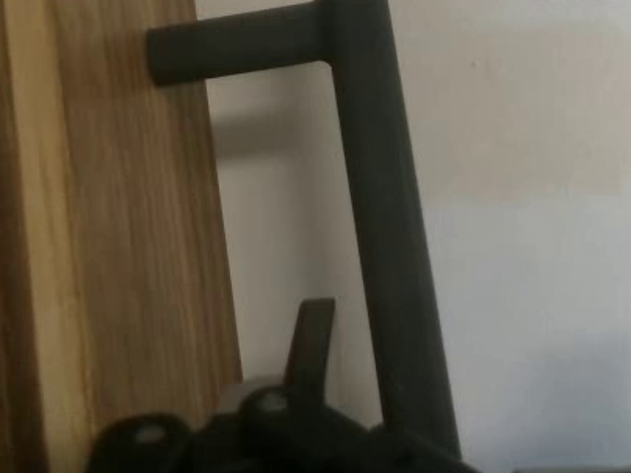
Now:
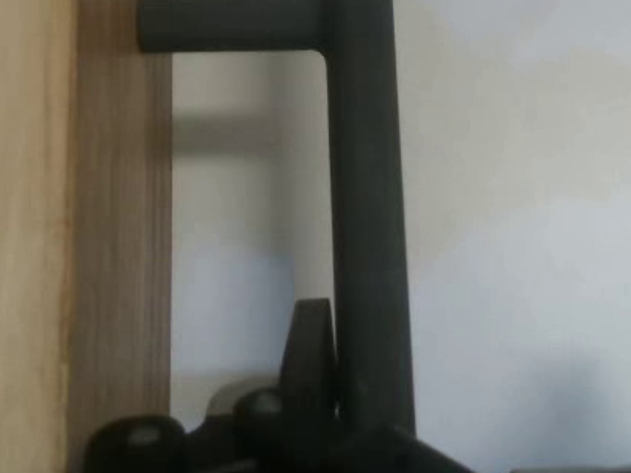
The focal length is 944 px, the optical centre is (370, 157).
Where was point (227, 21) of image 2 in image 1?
moved
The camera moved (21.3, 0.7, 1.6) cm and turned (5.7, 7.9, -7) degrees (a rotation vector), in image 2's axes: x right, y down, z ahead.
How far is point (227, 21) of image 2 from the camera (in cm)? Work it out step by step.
Match in image 1: it moved, so can't triangulate
Depth ~ 17.8 cm
